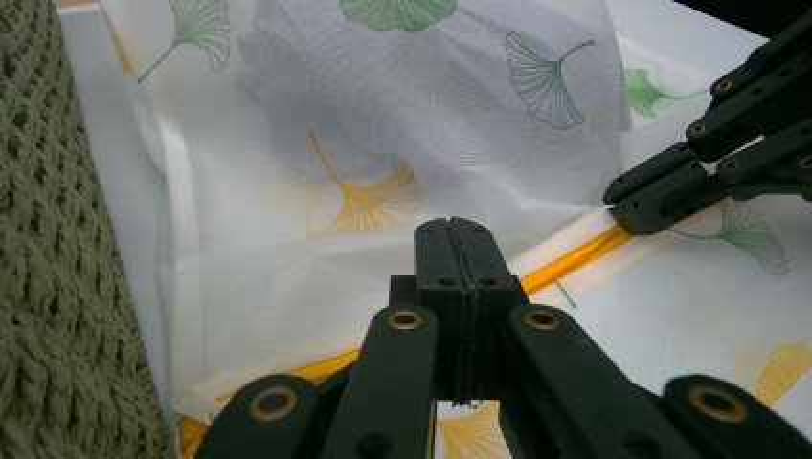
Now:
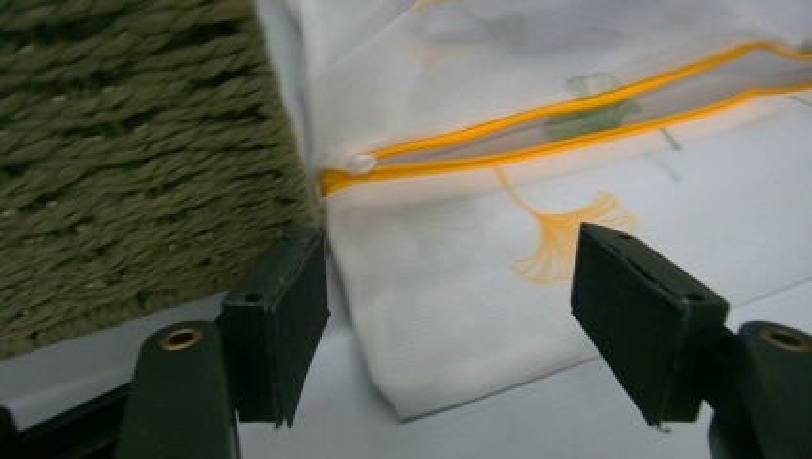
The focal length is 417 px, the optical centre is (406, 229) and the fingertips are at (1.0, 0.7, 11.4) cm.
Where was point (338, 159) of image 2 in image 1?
[201, 405]
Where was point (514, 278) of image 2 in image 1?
out of view
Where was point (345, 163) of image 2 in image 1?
[208, 413]
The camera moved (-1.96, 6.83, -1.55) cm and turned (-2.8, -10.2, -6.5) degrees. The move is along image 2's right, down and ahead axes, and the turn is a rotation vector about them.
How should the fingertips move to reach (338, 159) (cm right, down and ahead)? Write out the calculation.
Same point in image 1: (201, 405)
Lens distortion: small
Corrected for the turn = (201, 405) rotated by (2.8, 10.2, 6.5) degrees = (274, 352)
Disparity in y = 352 - 159 = 193 px
Pixels from centre = 352 - 229 = 123 px
Depth = (focal length * move down - pixels from centre * move ahead) / disparity = (417 * 6.83 - 123 * (-1.55)) / 193 = (2848.11 - (-190.65)) / 193 = 3038.76 / 193 = 15.7 cm
Right of the camera = (x - centre x) * depth / focal length = (338 - 406) * 15.7 / 417 = -2.6 cm
Down from the camera = (y - centre y) * depth / focal length = (159 - 229) * 15.7 / 417 = -2.6 cm
Offset = (right, down, depth) - fingertips = (-2.6, -2.6, 15.7) - (1.0, 0.7, 11.4) = (-3.6, -3.3, 4.3) cm
Between the fingers? no
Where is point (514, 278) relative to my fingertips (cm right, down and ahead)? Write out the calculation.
Same point in image 1: out of view, so can't triangulate
Depth by eye ≈ 13.8 cm
Right of the camera = (x - centre x) * depth / focal length = (514 - 406) * 13.8 / 417 = 3.6 cm
Down from the camera = (y - centre y) * depth / focal length = (278 - 229) * 13.8 / 417 = 1.6 cm
Offset = (right, down, depth) - fingertips = (3.6, 1.6, 13.8) - (1.0, 0.7, 11.4) = (2.6, 0.9, 2.4) cm
Between the fingers? no
